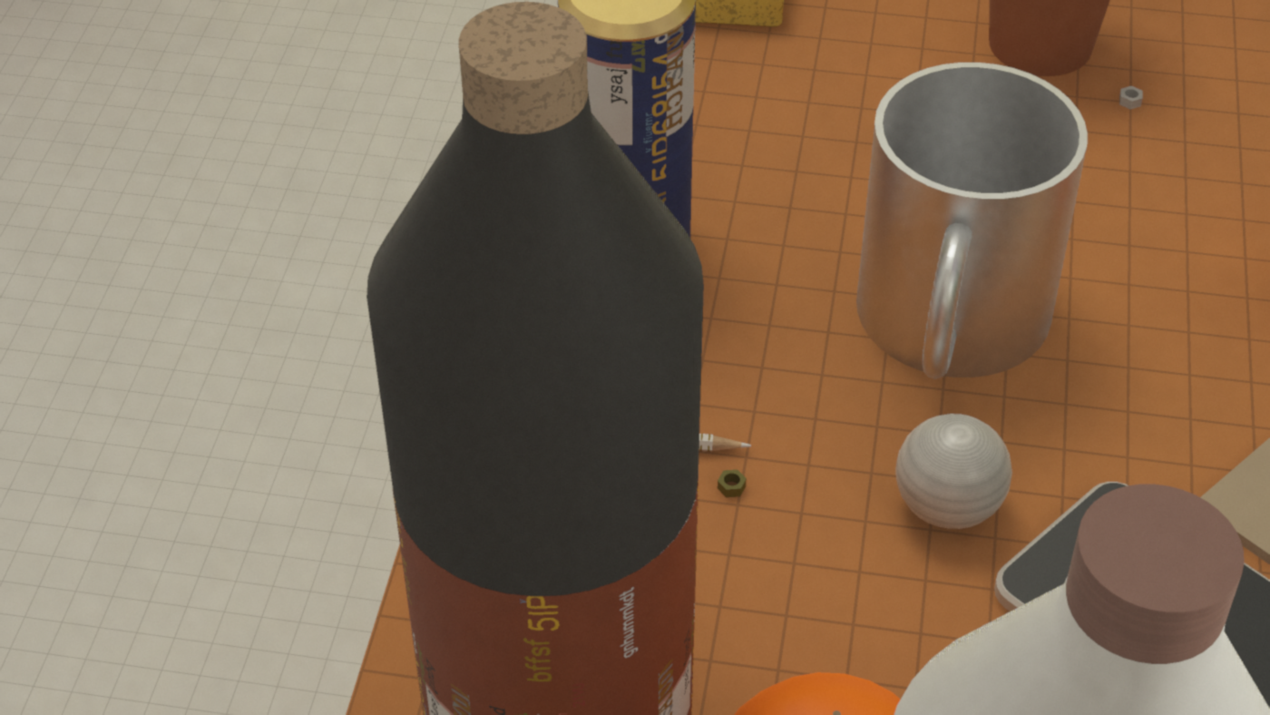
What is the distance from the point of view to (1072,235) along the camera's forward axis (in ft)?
2.935

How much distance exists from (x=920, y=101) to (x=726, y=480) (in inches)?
6.73

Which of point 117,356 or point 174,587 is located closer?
point 174,587

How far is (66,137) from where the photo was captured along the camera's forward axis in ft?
6.608

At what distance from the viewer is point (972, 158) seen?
85.4cm

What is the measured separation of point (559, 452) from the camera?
52.6 cm

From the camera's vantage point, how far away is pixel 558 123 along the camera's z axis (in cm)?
48.8

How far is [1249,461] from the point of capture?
79.9cm

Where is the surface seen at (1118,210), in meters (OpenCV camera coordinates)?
(0.211, -0.064, 0.905)

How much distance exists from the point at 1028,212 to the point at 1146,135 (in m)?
0.191

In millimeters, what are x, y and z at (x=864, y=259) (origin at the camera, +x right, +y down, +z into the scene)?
(92, -40, 839)

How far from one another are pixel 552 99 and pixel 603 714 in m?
0.213

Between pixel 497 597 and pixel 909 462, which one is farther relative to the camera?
pixel 909 462

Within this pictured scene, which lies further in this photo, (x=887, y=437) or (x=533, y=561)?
(x=887, y=437)

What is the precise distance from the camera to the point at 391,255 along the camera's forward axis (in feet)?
1.735

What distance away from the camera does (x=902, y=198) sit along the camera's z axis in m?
0.787

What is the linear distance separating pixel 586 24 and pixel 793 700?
0.277 meters
